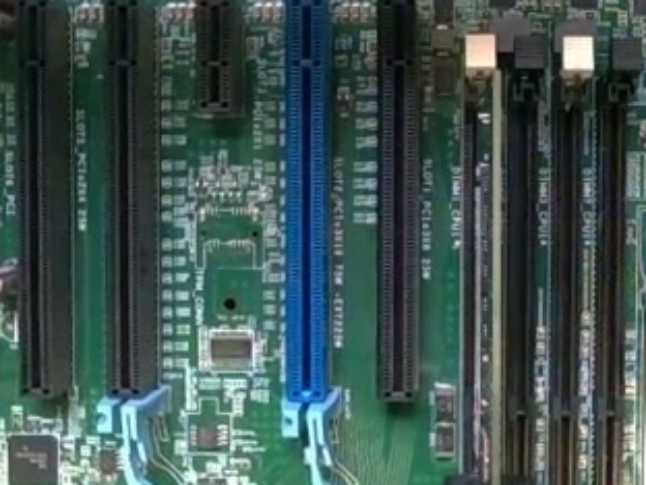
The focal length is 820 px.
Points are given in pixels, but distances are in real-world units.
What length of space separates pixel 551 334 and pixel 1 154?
13.6cm

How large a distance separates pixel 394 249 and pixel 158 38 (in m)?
0.074

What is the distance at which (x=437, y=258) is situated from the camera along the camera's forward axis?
0.620ft

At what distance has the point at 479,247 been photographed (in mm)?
186

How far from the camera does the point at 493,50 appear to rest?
165 mm

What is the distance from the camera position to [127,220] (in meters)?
0.193

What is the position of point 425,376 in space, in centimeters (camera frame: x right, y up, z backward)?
(2.4, -3.1, -19.2)

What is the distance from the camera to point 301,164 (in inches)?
7.22

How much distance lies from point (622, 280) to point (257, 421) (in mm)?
91

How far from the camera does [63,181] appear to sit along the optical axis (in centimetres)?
19.7

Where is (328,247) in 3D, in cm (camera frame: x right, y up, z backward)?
(0.2, -0.1, -19.1)

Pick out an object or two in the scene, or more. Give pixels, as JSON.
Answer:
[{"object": "ram", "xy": [495, 314]}]

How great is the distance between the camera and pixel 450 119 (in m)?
0.186

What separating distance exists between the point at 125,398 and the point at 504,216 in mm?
95

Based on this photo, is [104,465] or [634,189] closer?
[634,189]

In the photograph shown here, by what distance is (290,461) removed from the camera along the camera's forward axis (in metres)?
0.198
